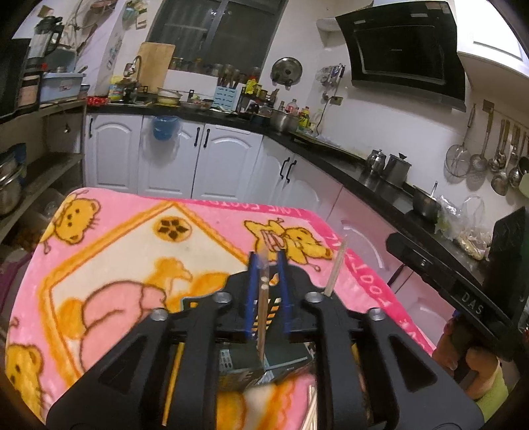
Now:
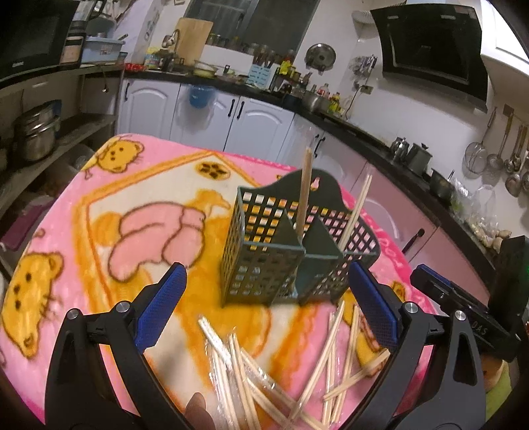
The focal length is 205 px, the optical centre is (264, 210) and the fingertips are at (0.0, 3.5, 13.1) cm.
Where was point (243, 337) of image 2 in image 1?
[221, 422]
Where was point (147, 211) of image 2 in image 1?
[106, 295]
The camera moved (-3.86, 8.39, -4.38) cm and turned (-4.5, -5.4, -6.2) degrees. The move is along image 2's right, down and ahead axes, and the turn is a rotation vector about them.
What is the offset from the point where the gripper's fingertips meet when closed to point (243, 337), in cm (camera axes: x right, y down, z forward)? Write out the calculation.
Match in image 1: (221, 422)
Lens distortion: too large to triangulate
Depth by eye ≈ 19.8 cm
Right of the camera ≈ -2.3 cm
Down from the camera ≈ 14.2 cm
Offset = (right, down, depth) − fingertips = (-2.3, 14.2, 19.8) − (0.0, 3.5, 13.1) = (-2.3, 10.7, 6.7) cm
Is that point where the fingertips would close? no
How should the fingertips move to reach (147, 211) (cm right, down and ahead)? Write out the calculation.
Match in image 1: (106, 295)
Lens distortion: too large to triangulate
Depth by eye ≈ 29.8 cm
Right of the camera ≈ -19.2 cm
Down from the camera ≈ 0.2 cm
Offset = (right, down, depth) − fingertips = (-19.2, 0.2, 29.8) − (0.0, 3.5, 13.1) = (-19.2, -3.3, 16.7) cm
Is that point where the fingertips would close? no
